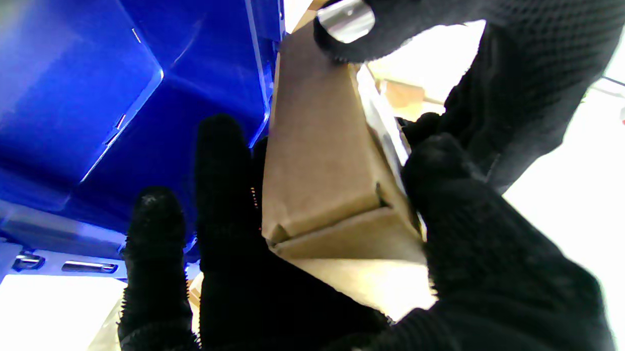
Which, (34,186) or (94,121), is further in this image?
(94,121)

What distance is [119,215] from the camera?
0.242 metres

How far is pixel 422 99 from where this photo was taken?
0.905 m

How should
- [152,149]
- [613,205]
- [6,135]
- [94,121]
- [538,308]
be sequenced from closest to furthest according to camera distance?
[538,308] < [6,135] < [94,121] < [152,149] < [613,205]

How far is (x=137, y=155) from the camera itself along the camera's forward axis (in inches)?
10.97

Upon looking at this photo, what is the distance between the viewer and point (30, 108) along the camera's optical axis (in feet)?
0.644

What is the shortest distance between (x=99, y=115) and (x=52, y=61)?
0.060 metres

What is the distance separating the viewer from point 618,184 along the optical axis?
73.0 cm

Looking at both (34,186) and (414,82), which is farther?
(414,82)

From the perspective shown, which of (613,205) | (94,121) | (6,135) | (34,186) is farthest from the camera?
(613,205)

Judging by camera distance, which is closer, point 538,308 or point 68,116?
point 538,308

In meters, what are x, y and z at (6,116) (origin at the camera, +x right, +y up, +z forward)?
(-0.215, 0.042, 0.185)

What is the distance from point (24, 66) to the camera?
0.600ft

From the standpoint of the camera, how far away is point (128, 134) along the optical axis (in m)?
0.287

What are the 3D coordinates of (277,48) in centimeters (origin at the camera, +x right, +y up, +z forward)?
(-2.9, 10.4, 22.8)

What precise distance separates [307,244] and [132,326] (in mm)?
72

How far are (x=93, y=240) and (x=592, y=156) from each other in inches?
43.62

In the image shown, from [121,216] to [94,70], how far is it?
0.421 ft

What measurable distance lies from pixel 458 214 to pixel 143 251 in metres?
0.101

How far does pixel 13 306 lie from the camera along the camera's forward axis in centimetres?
24.7

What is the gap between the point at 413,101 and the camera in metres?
0.908

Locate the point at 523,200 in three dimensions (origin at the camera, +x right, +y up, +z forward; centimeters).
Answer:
(52.3, -6.3, 69.7)

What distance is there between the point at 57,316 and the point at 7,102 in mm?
260
